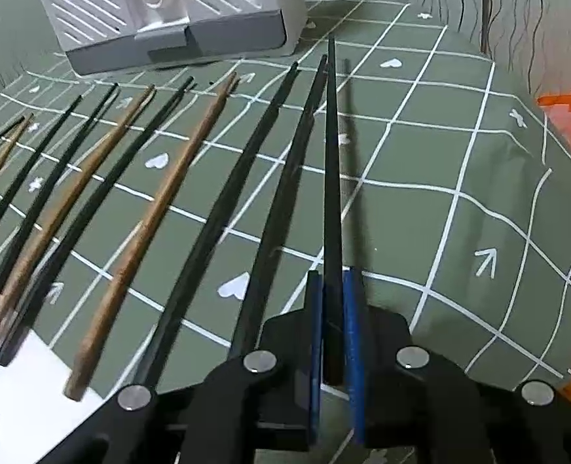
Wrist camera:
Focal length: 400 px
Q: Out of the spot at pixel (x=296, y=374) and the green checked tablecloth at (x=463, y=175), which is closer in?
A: That would be the spot at pixel (x=296, y=374).
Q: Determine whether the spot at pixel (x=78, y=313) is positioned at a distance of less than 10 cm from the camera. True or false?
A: False.
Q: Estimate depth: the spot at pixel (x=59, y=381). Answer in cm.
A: It's roughly 15.5 cm from the lens.
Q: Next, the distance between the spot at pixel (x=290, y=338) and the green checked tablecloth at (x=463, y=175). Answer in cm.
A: They're about 12.6 cm apart.
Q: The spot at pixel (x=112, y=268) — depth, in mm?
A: Its depth is about 192 mm.
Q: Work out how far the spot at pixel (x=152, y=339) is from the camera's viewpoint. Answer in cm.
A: Approximately 16.2 cm.
